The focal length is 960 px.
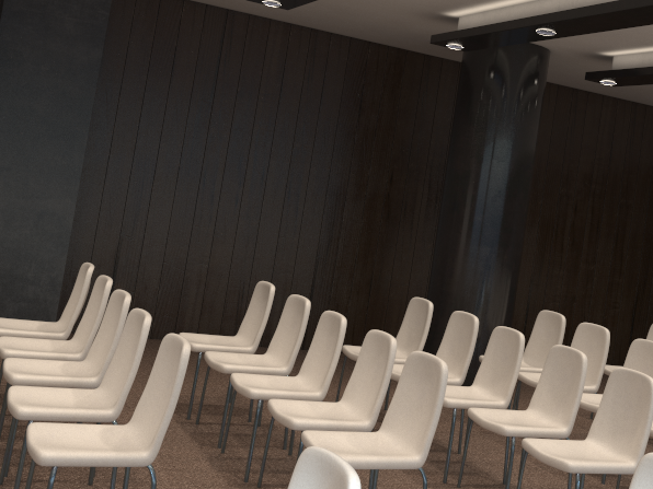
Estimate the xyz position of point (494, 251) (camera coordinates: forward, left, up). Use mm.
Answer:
(8356, -1468, -56)

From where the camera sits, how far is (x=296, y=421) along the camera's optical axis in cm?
479

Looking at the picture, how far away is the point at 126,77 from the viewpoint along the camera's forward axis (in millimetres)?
8747

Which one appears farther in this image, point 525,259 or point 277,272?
point 525,259

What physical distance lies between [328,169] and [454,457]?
3916 millimetres

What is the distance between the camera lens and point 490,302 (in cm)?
839

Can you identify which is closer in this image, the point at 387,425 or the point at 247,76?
the point at 387,425

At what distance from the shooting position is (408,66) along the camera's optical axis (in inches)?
385

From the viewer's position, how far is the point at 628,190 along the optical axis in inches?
433

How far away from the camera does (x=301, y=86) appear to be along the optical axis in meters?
9.38

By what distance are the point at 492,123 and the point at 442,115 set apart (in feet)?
5.74

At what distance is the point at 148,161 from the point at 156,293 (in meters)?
1.22

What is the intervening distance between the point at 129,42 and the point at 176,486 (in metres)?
4.85

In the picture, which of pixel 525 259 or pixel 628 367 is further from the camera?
pixel 525 259

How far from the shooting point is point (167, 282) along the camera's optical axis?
9111 millimetres

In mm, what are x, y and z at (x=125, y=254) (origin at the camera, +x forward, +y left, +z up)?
(8934, 1814, -74)

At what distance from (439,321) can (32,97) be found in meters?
3.95

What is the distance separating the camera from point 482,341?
8397 mm

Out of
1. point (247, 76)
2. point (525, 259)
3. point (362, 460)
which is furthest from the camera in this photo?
point (525, 259)

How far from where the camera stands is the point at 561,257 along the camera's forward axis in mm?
10740

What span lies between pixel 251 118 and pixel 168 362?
5.29 meters

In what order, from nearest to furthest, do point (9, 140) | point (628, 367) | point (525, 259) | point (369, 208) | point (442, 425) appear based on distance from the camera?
point (628, 367) < point (442, 425) < point (9, 140) < point (369, 208) < point (525, 259)

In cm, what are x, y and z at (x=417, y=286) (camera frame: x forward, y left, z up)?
(1009, -96, -43)
